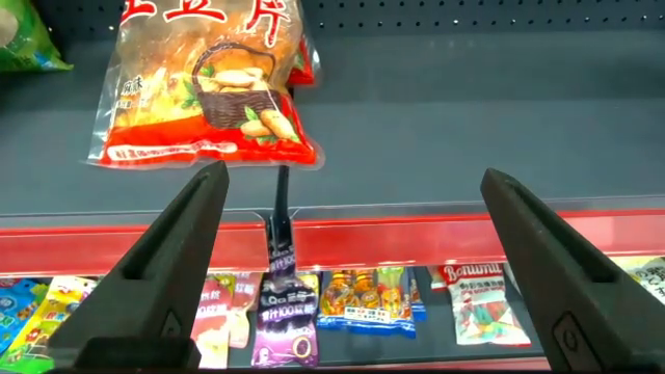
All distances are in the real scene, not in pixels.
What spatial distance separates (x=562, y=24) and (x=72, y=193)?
577 millimetres

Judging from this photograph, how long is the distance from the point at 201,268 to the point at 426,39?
42.0 cm

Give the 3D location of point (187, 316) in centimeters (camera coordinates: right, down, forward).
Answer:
(-3.8, 3.3, 8.9)

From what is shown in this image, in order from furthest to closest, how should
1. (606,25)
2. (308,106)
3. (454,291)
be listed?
(454,291) → (606,25) → (308,106)

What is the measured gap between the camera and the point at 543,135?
30.3 cm

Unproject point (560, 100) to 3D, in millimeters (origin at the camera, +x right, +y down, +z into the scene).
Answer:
(236, -95, 338)

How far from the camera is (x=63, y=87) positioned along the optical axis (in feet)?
1.193

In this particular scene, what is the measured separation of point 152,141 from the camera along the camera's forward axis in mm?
273

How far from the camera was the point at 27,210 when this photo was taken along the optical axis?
0.250 meters

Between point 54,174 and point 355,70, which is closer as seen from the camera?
point 54,174

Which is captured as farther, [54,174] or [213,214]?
[54,174]

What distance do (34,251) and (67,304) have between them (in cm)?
48.4

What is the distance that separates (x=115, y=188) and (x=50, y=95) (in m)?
0.188

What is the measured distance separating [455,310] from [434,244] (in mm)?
405

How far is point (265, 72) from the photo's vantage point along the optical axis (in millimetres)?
262

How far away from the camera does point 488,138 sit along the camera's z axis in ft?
0.985

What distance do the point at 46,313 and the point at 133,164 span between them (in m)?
0.530

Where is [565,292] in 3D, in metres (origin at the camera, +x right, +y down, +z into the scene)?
(0.057, 0.024, 0.079)

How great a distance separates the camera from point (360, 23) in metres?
0.426

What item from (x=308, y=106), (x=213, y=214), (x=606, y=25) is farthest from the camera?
(x=606, y=25)

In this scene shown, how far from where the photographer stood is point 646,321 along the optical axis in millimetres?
67

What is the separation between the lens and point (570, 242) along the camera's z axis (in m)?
0.088

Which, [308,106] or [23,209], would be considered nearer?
[23,209]
